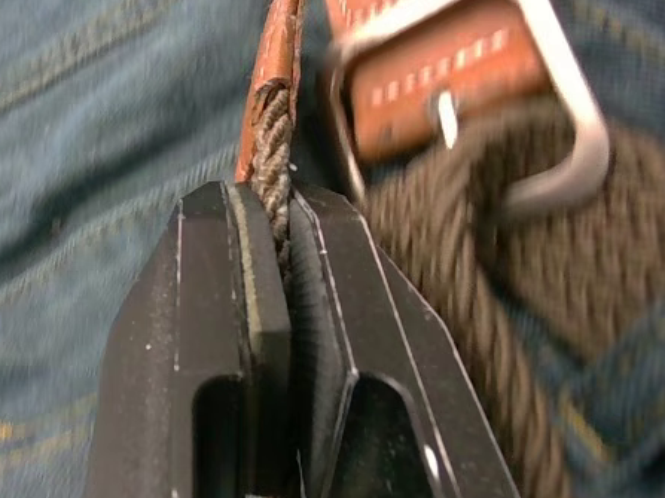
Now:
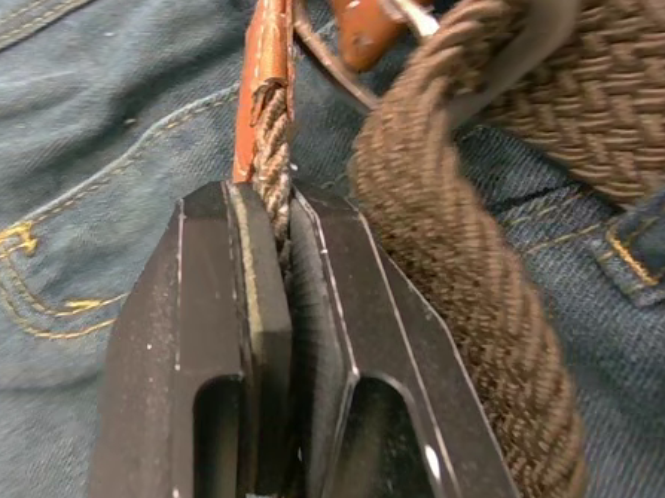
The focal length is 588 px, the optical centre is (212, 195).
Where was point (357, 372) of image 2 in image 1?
on the gripper
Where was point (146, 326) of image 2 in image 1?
on the gripper
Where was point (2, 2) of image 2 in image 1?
out of view
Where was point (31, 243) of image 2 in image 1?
out of view
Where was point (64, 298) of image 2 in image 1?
out of view
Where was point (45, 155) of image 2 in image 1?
out of view
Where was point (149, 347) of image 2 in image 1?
on the gripper
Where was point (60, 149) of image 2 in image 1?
out of view
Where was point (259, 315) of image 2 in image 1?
on the gripper
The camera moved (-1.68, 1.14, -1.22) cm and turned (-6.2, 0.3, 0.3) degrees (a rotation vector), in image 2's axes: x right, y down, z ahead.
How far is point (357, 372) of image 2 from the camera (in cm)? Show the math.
Match in image 1: it moves with the camera, so can't triangulate
Depth: about 5.6 cm
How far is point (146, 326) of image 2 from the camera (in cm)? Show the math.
Match in image 1: it moves with the camera, so can't triangulate
Depth: about 6.2 cm
